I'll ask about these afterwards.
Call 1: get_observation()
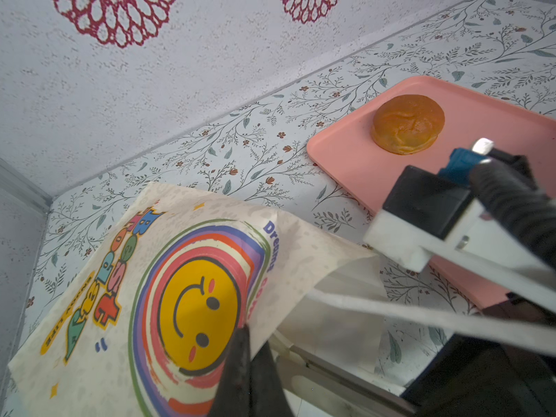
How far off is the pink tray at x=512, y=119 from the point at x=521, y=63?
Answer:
14.7 centimeters.
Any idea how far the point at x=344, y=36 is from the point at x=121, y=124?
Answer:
55.1 centimeters.
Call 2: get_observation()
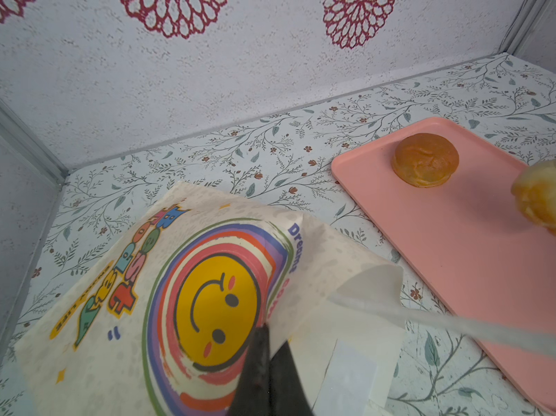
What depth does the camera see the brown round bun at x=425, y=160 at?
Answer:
37.0 centimeters.
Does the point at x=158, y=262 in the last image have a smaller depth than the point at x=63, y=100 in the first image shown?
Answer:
Yes.
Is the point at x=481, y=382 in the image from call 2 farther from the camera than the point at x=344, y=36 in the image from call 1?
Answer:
No.
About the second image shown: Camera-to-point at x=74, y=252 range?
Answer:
37.3 centimeters.
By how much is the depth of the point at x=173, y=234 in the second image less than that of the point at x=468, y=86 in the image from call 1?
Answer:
28.0 centimeters.
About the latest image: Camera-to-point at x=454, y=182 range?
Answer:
39.3 centimeters.
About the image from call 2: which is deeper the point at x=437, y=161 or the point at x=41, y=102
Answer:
The point at x=41, y=102.
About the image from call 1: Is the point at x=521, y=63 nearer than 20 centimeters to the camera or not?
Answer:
No.
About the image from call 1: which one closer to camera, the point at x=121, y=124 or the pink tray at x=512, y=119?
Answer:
The pink tray at x=512, y=119.
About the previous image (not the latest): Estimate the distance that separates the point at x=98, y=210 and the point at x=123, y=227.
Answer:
29.8 centimeters.
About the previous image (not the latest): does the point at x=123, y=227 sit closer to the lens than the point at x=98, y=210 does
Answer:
Yes.
